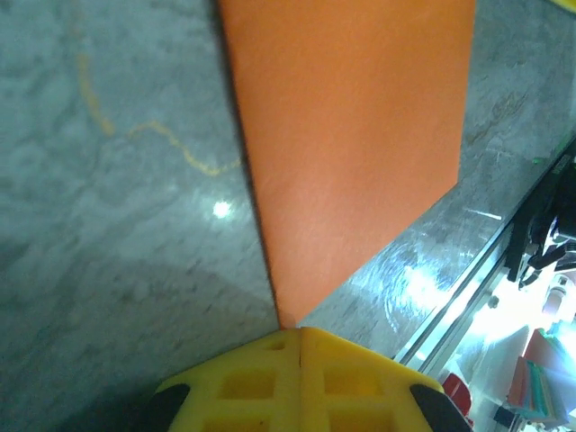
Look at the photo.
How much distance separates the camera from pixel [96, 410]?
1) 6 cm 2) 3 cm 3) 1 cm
1) 6 cm

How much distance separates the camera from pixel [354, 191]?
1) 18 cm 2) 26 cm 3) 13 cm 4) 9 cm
4) 9 cm

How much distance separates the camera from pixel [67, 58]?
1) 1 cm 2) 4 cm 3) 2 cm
2) 4 cm

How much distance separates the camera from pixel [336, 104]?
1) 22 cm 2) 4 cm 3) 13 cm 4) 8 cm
4) 8 cm

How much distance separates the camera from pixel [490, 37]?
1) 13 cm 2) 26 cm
1) 13 cm

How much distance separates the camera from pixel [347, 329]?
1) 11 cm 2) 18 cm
1) 11 cm

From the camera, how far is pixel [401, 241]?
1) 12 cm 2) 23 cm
1) 12 cm

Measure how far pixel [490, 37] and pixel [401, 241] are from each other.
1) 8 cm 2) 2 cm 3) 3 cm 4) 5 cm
1) 8 cm

